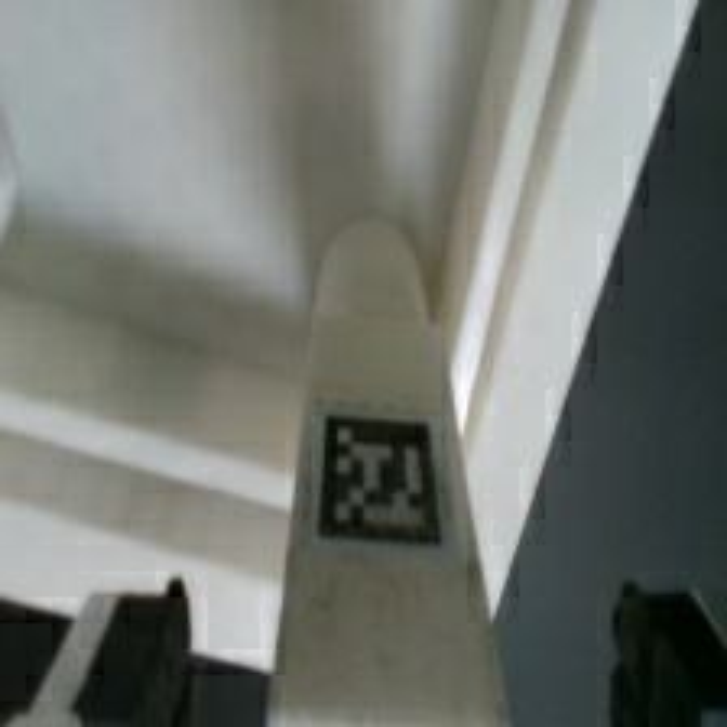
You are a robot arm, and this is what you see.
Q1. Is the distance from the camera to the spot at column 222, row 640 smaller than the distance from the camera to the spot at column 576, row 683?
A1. yes

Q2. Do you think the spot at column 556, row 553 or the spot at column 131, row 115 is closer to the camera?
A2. spot at column 131, row 115

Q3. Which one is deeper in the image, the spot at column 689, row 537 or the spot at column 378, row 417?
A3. spot at column 689, row 537

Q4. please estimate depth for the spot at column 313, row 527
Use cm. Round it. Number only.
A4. 8

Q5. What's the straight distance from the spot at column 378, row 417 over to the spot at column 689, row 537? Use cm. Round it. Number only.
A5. 15

